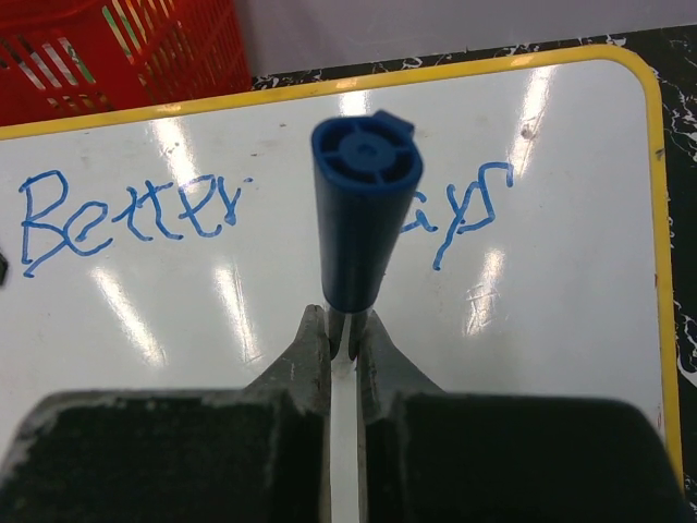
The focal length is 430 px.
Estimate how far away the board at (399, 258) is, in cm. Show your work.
Real size ≈ 30.5 cm
Edges: (8, 258), (669, 258)
Apparent size = 669 - 8 = 661 px
Distance = focal length * real size / apparent size = 430 * 30.5 / 661 = 19.8 cm
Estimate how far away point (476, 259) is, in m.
0.18
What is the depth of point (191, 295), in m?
0.20
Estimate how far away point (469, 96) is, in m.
0.18
